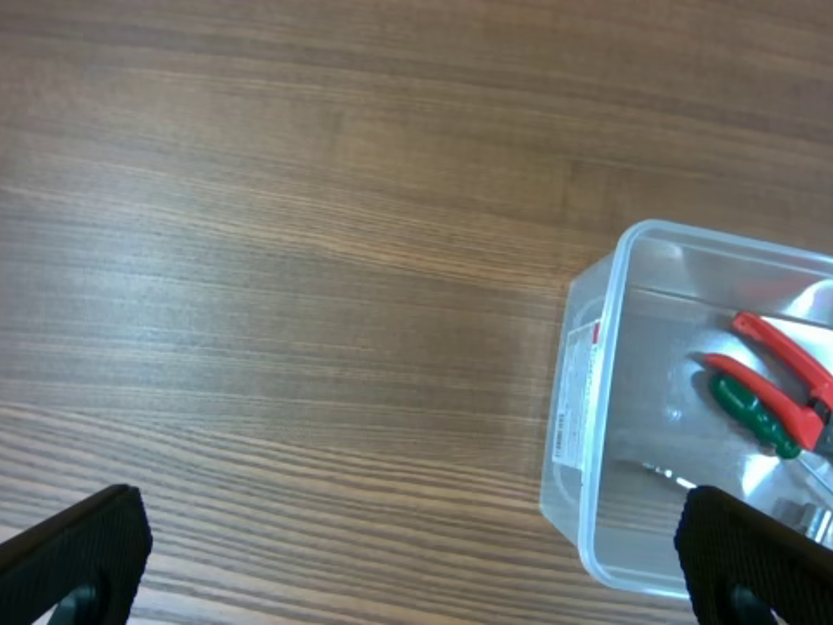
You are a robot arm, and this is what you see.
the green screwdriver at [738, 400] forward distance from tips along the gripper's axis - 23.9 cm
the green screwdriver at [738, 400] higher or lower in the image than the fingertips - higher
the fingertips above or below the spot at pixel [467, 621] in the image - above
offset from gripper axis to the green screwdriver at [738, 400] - 21.3 cm to the right, then 14.3 cm down
